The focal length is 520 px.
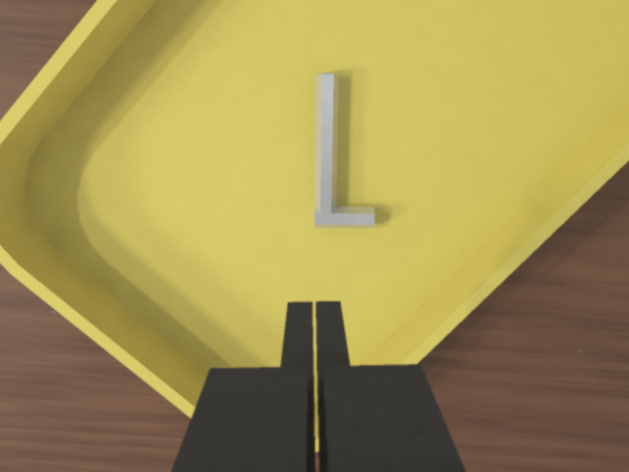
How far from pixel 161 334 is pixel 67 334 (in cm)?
4.1

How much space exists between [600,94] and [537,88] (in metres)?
0.026

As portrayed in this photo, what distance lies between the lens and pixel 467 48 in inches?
7.87

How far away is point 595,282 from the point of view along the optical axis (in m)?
0.224

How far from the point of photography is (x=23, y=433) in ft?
0.764

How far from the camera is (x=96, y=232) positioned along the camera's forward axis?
21.2 cm

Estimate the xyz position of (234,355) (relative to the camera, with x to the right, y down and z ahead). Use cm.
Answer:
(-3.4, 5.1, 22.4)

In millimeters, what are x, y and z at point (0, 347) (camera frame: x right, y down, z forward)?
(-135, 48, 224)

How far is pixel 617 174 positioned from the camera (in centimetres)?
21.4

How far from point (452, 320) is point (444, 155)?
6.5 cm

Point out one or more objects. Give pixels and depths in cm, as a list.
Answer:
- tray (218, 155): 20.6 cm
- hex key (329, 162): 20.0 cm

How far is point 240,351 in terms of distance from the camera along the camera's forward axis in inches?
8.80

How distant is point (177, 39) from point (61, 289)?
0.339 feet

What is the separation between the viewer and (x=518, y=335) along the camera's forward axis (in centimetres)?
22.8

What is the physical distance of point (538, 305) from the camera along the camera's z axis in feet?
0.739
